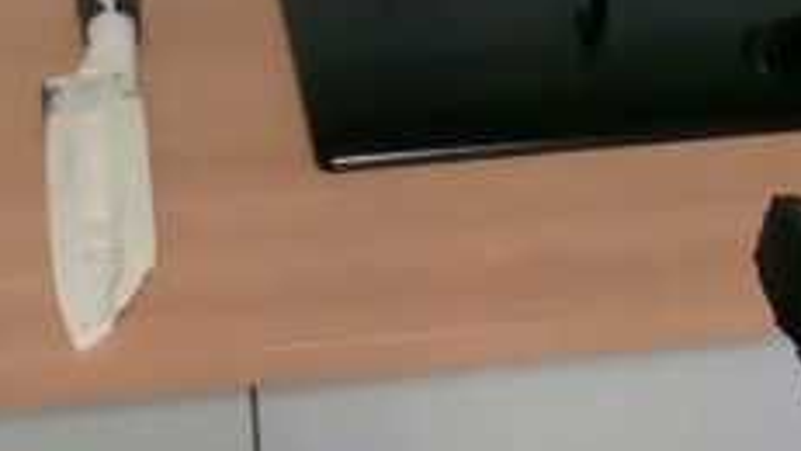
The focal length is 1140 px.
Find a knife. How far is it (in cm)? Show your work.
Location: (91, 98)
Opposite edges: (45, 146), (146, 140)
Span in the image = sqrt((146 - 45)**2 + (146 - 140)**2) = 101 px
True span ~ 4.2 cm
Depth = focal length * true span / span in the image = 1140 * 4.2 / 101 = 47.4 cm
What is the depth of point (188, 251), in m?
0.44
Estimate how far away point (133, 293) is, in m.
0.42
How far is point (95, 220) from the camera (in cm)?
43.7
